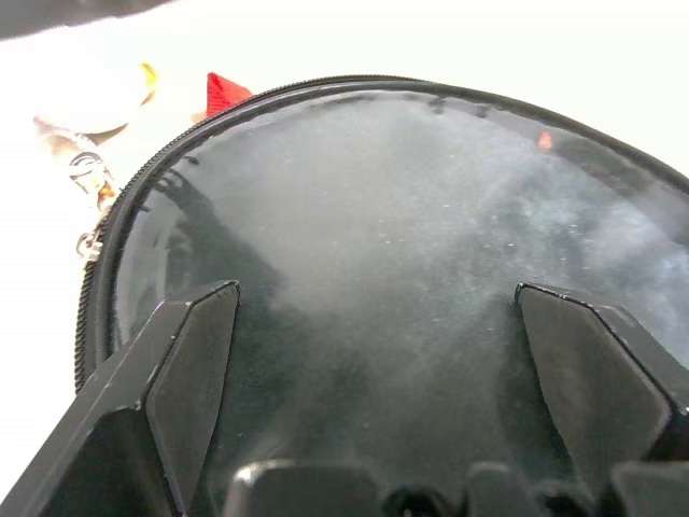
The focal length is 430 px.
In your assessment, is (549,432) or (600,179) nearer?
(549,432)

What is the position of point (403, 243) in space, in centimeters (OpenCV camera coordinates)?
(1.6, -0.5, 12.0)

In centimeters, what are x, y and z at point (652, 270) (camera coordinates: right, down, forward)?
(8.8, 0.3, 12.0)

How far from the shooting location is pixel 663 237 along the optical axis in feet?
0.414

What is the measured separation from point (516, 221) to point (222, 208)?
0.286 ft

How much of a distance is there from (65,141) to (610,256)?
19.7 centimetres

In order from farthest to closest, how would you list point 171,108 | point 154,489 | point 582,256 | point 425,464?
point 171,108 → point 582,256 → point 425,464 → point 154,489

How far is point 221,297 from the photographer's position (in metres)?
0.091

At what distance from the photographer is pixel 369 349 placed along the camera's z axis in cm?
10.1

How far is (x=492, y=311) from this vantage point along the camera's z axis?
10.9 cm

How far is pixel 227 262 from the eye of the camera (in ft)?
0.369

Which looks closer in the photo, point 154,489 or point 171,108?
point 154,489

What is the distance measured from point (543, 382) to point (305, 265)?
0.207 ft

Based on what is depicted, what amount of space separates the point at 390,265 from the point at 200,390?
0.059 metres

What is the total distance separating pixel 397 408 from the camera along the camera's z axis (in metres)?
0.093

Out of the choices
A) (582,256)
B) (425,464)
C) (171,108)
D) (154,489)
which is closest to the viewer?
(154,489)

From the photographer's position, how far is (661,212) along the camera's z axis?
132 mm

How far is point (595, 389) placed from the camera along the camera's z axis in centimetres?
7.3

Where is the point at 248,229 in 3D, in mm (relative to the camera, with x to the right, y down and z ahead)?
(-27, -8, 119)

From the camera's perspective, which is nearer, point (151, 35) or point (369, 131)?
point (369, 131)

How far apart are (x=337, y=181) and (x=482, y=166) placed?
4.9 centimetres

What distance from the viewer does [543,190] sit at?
137 millimetres

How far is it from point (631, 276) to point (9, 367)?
0.556 ft
